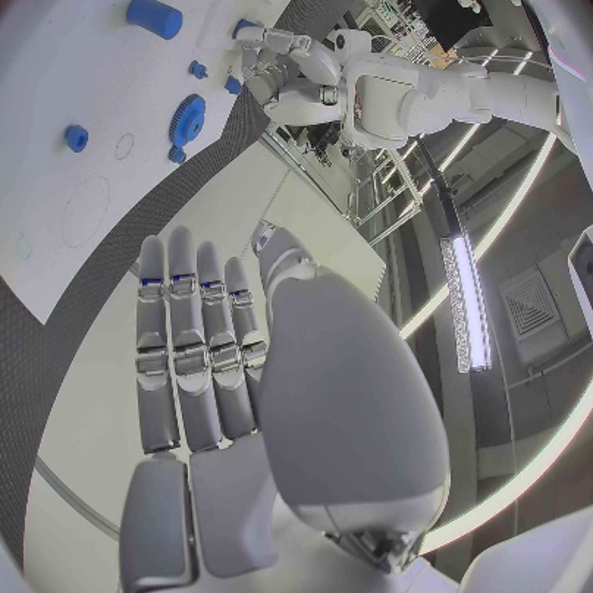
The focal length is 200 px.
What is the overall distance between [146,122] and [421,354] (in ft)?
9.213

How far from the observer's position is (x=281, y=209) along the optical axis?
1259 millimetres

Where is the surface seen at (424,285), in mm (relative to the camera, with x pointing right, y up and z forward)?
(1711, 137, 2328)

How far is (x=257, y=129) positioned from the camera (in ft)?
1.930

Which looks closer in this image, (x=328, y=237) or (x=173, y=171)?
(x=173, y=171)

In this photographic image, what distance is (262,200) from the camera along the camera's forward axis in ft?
4.401

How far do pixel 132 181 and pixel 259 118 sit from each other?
0.476 m

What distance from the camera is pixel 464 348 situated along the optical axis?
482mm

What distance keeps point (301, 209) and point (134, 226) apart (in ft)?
3.595

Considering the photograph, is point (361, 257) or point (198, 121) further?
point (361, 257)

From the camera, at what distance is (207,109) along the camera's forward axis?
0.238 m

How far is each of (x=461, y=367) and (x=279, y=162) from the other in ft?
4.750

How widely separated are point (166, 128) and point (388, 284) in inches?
104.69

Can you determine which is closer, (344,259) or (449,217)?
(449,217)

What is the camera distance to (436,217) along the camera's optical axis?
2.422m

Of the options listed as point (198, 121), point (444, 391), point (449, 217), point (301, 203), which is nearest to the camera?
point (198, 121)

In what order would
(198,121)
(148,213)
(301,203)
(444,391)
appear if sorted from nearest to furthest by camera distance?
(198,121) → (148,213) → (301,203) → (444,391)

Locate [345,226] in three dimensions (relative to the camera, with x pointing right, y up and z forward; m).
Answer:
(0.326, 0.371, 1.265)

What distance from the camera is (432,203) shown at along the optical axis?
2.514 metres

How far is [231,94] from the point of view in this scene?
0.270 meters

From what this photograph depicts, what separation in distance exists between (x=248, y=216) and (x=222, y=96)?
1074 mm

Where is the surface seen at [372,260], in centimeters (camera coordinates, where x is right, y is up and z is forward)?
(53.9, 20.9, 135.2)

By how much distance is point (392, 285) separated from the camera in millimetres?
2426
